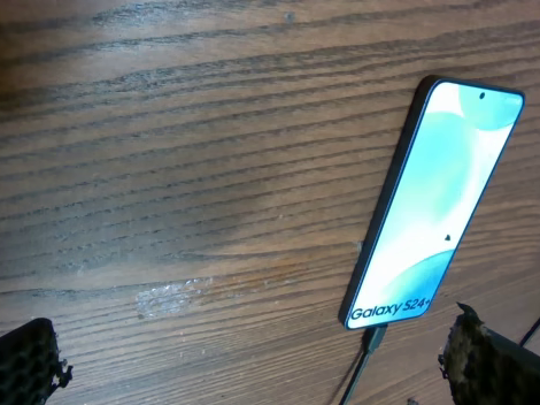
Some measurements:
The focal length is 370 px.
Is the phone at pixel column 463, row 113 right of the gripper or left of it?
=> Right
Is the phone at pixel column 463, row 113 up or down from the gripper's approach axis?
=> Up
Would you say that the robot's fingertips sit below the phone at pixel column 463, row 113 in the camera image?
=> Yes
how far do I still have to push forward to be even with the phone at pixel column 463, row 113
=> About 122 mm
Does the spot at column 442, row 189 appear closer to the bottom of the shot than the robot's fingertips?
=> No
